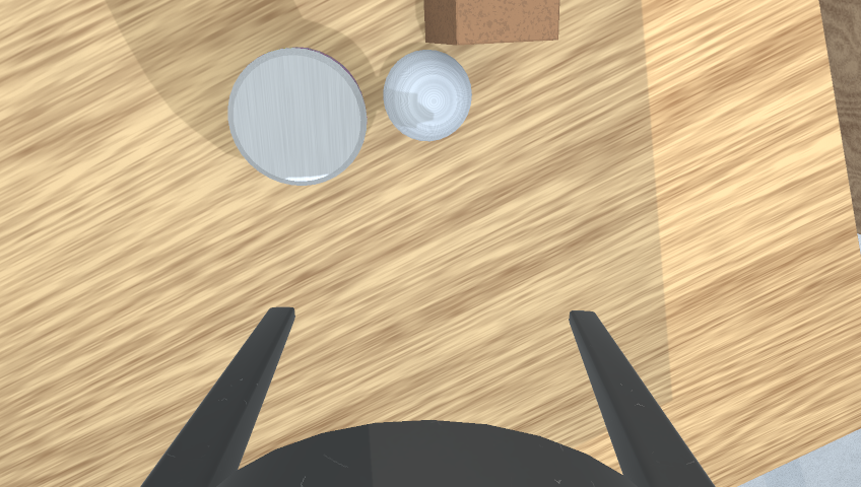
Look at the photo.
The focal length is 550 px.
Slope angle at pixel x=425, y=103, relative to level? 10°
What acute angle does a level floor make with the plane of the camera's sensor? 22°
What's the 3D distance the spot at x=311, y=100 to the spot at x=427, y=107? 7 cm
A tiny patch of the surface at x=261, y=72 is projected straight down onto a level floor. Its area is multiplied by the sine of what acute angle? 89°
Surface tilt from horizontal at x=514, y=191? 0°
